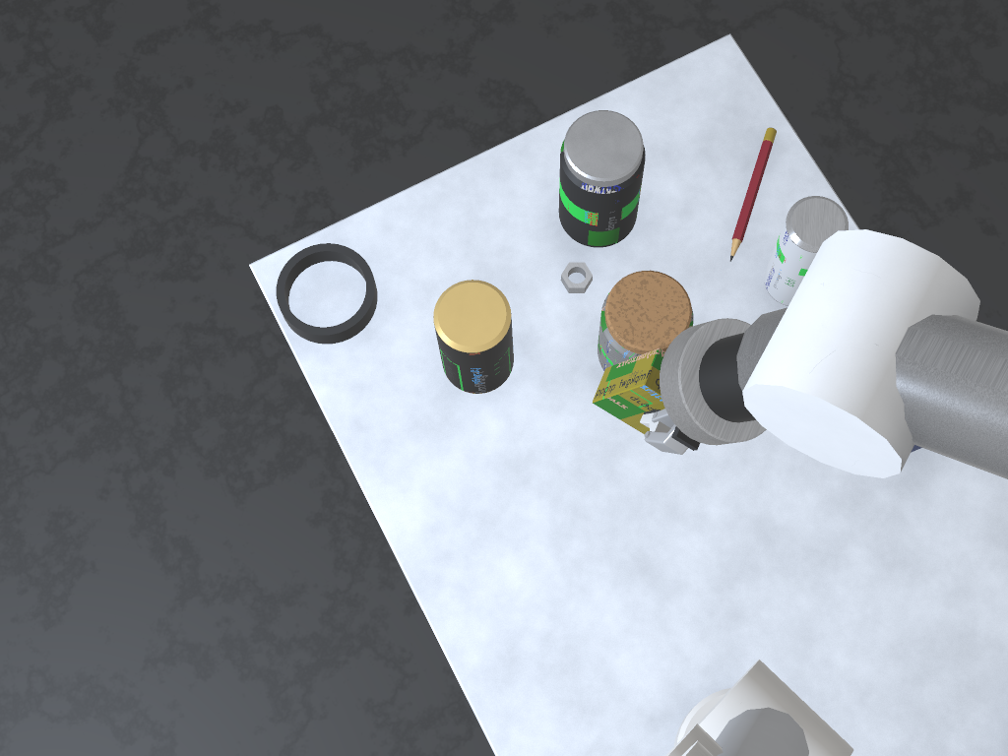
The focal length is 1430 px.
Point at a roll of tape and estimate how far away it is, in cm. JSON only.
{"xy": [314, 258], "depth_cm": 134.6}
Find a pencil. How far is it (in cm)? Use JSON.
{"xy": [752, 190], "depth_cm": 136.0}
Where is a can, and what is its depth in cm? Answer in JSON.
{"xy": [801, 244], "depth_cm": 120.9}
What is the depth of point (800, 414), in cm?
79.3
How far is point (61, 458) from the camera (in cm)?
225.3
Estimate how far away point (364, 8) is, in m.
2.496
